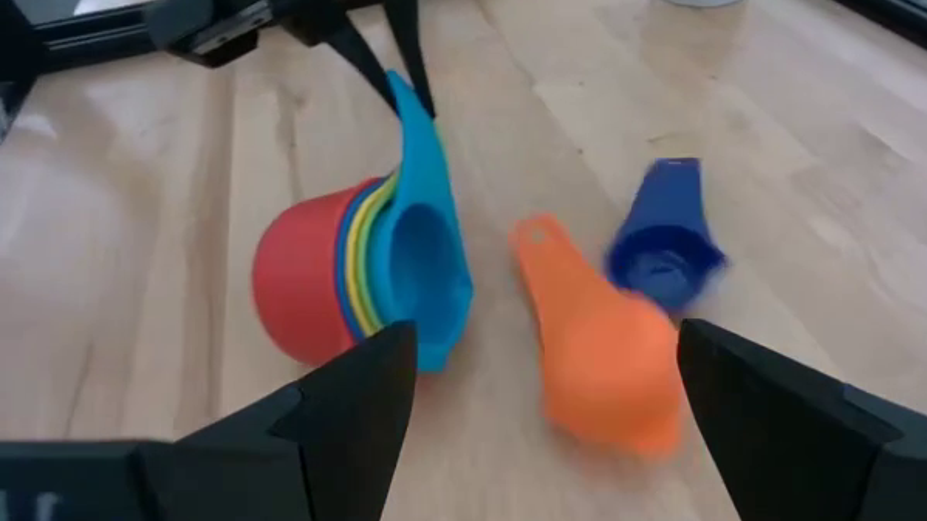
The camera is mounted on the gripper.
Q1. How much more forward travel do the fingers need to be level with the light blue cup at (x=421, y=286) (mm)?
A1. The light blue cup is 116 millimetres ahead.

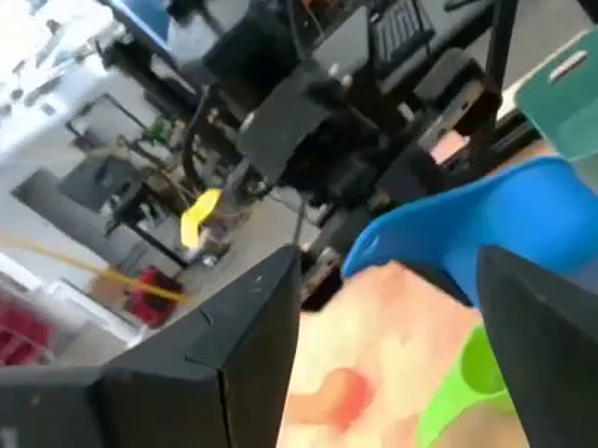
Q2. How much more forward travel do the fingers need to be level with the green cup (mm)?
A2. The green cup is 209 millimetres ahead.

